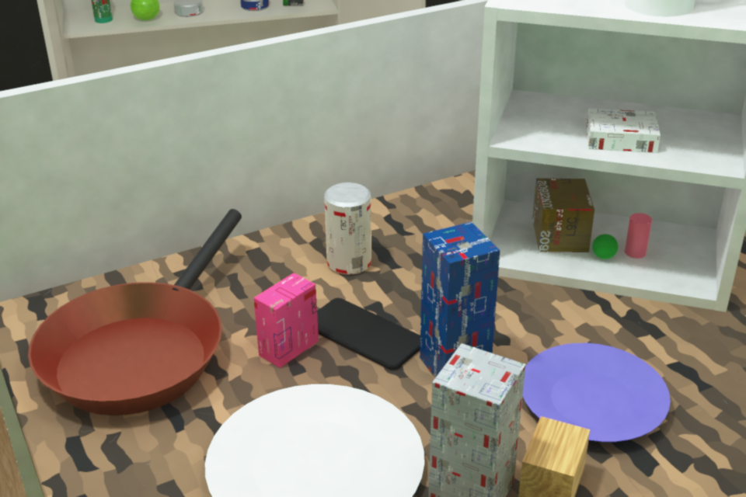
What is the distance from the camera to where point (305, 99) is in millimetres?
1517

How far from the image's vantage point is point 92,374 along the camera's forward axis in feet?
4.09

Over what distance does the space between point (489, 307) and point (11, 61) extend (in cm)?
256.9

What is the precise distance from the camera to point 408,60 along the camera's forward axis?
157.5cm

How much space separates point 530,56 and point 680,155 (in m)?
0.28

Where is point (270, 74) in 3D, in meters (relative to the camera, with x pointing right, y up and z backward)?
(-0.153, 0.260, -1.467)

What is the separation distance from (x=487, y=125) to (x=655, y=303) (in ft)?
1.14

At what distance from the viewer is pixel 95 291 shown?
1328 mm

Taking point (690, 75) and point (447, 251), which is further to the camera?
point (690, 75)

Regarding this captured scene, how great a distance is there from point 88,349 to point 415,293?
0.45 m

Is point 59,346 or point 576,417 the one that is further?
point 59,346

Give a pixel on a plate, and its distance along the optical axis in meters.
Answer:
[597,390], 1.215 meters

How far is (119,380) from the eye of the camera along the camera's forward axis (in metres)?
1.24

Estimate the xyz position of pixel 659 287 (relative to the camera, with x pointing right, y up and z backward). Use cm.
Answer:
(40.0, -5.5, -137.6)

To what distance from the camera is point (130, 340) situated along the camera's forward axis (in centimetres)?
130.5

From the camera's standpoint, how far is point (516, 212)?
60.95 inches

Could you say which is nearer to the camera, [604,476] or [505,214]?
[604,476]

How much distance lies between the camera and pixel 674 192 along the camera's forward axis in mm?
1491

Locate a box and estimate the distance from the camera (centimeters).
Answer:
(286,319), 123.3 centimeters
